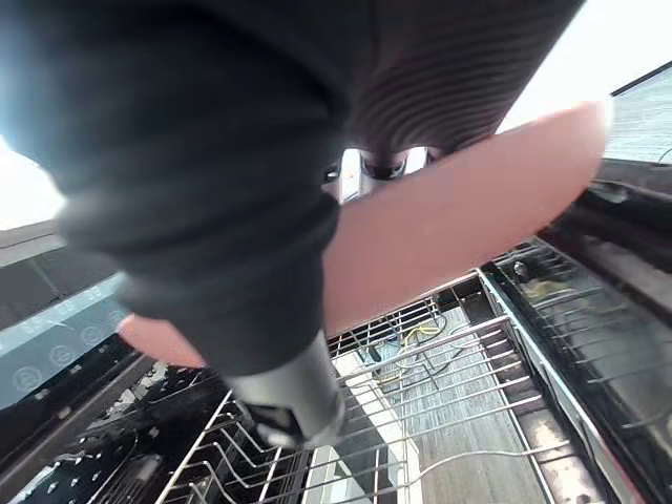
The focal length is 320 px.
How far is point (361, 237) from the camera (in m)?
0.082
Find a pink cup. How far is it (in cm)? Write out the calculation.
Pixel: (462, 230)
Edge pixels: (439, 159), (488, 260)
Apparent span = √((488 - 439)² + (260 - 159)²) = 112 px
True span ≈ 3.1 cm
Distance = focal length · true span / apparent span = 320 · 3.1 / 112 = 8.9 cm
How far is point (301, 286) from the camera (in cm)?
6.7
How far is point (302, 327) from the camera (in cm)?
7.1
